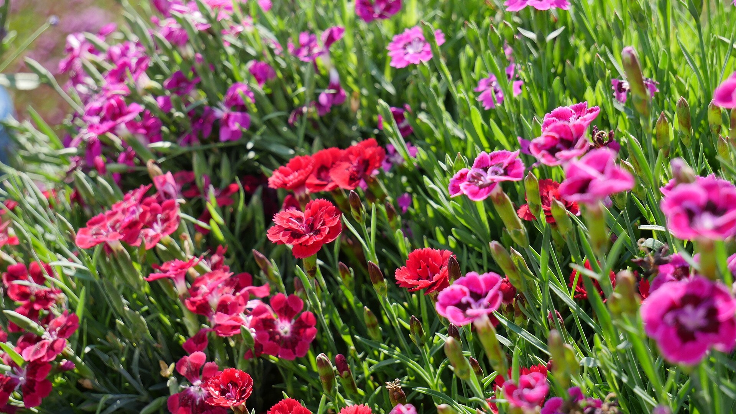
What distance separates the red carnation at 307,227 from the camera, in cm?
39.3 cm.
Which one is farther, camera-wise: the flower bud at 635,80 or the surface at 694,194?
The flower bud at 635,80 lies farther out.
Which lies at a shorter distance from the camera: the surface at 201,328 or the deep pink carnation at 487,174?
Going with the deep pink carnation at 487,174.
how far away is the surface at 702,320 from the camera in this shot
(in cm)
About 24.9 cm from the camera.
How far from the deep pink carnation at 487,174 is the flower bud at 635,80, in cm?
Looks like 7.6 cm.
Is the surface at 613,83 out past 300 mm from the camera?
Yes.
